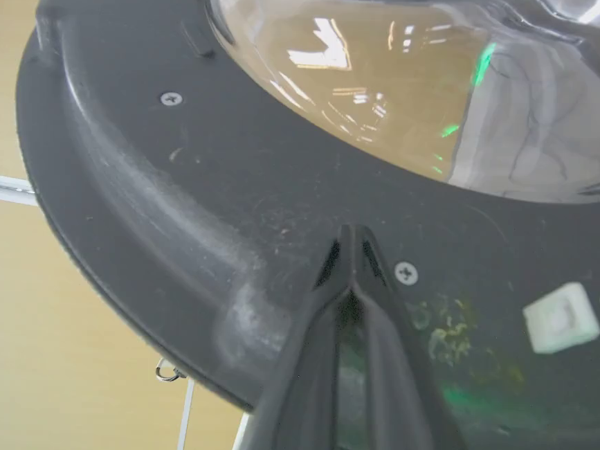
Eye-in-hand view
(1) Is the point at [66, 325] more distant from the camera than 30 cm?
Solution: Yes.
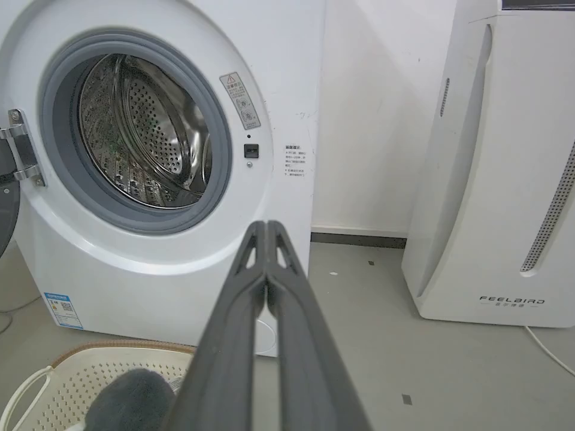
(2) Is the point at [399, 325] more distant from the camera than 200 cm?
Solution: No.
